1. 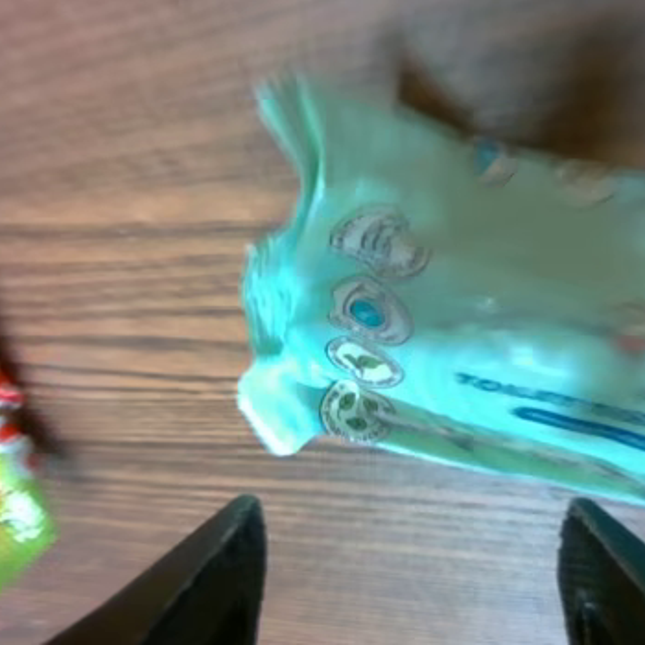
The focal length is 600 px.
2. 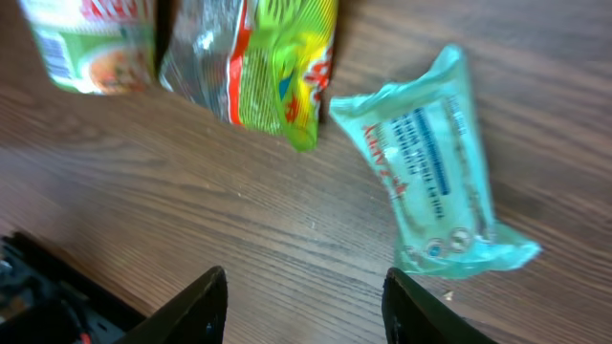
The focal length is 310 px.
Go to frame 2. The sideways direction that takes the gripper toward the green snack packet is right.
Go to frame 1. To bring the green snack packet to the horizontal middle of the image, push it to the left.
